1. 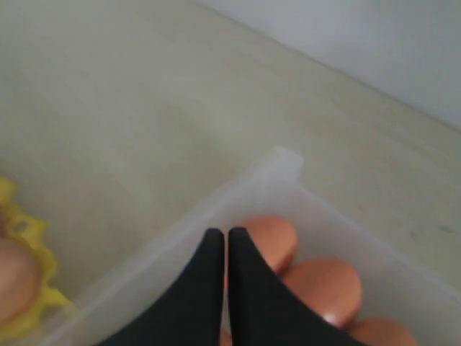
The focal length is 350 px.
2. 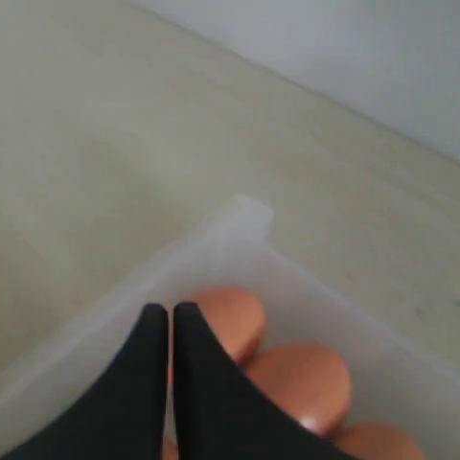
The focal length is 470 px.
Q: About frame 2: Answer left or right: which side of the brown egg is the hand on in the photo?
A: left
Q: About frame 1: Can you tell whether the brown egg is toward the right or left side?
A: right
